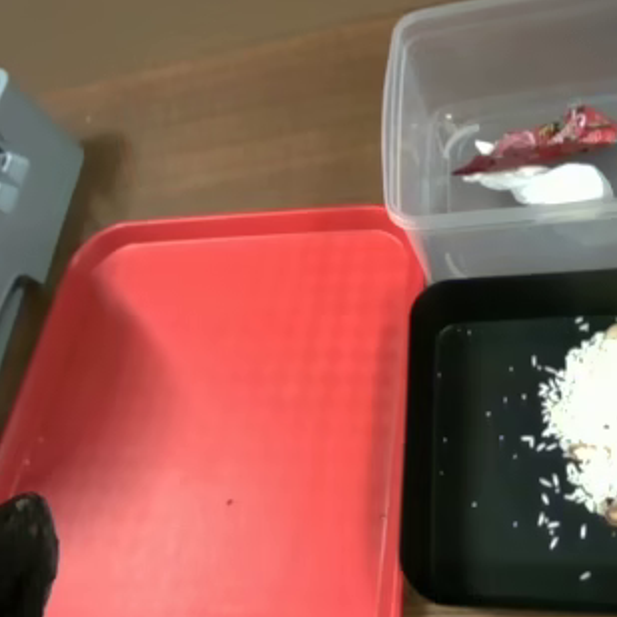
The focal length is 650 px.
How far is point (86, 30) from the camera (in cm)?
64.1
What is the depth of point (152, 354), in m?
0.481
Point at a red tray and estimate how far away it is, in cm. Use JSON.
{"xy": [204, 434], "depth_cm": 43.6}
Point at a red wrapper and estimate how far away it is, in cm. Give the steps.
Location: (586, 130)
Edges: (453, 172), (610, 120)
Size in pixels = sqrt((610 - 453)**2 + (172 - 120)**2) = 165 px
Real size ~ 12.3 cm
Depth = focal length * real size / size in pixels = 650 * 12.3 / 165 = 48.5 cm
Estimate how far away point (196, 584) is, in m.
0.385
